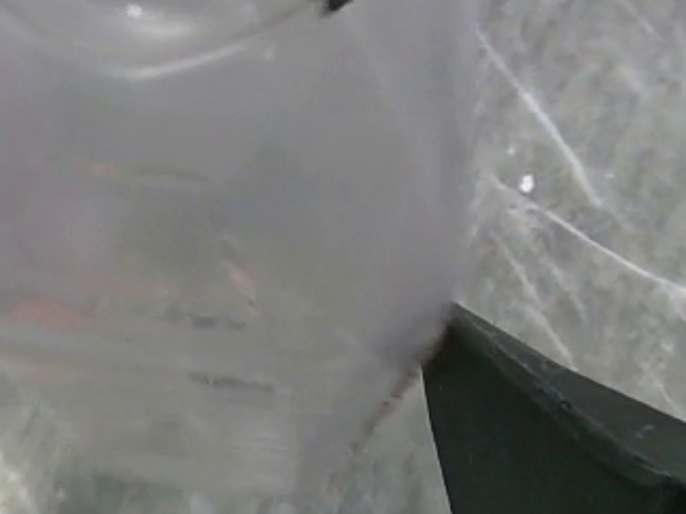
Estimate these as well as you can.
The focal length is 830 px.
(1) Along the viewing direction, how far away is the point at column 351, row 449? Round it. Tell me briefly.
Solution: Close to 12 inches.
(2) Checking: how far is the point at column 670, row 192 from my camera right now? Round it. Tell me briefly.
Solution: Roughly 15 inches from the viewpoint.
(3) Roughly how much farther back than the point at column 566, row 442 is the point at column 417, row 132? Round it. Tell me briefly.
Solution: Estimated 10 inches.
(4) How much is the distance from the point at column 670, row 192 to the point at column 608, row 404? Round it. Tell me briefly.
Solution: They're about 12 inches apart.
(5) Which of the point at column 168, row 474 and the point at column 538, row 196 is at the greater distance from the camera? Tell me briefly.
Solution: The point at column 538, row 196 is further away.
(6) Estimate the true distance between the point at column 538, row 196 and the point at column 168, row 474. Round it. Tell me briefly.
Solution: I get 7 inches.
